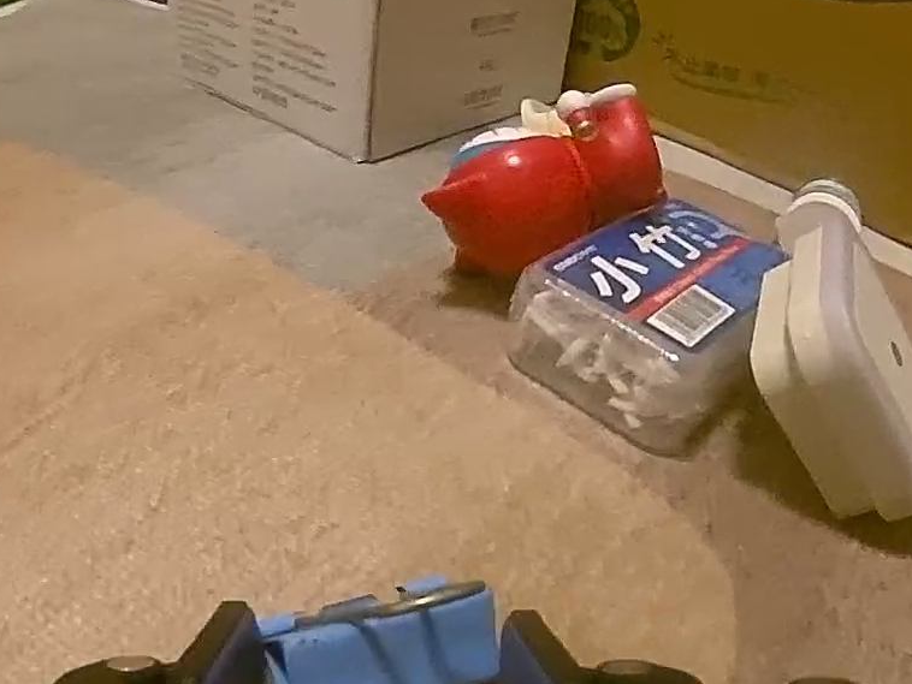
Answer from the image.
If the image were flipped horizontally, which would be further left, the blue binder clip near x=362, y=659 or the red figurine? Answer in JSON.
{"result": "the red figurine"}
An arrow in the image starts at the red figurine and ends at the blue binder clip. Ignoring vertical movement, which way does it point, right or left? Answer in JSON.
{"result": "left"}
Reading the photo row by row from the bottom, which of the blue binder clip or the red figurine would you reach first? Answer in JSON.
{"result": "the blue binder clip"}
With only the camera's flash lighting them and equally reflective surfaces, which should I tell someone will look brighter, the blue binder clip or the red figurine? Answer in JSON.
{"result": "the blue binder clip"}
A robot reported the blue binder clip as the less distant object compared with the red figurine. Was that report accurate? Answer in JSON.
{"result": "yes"}
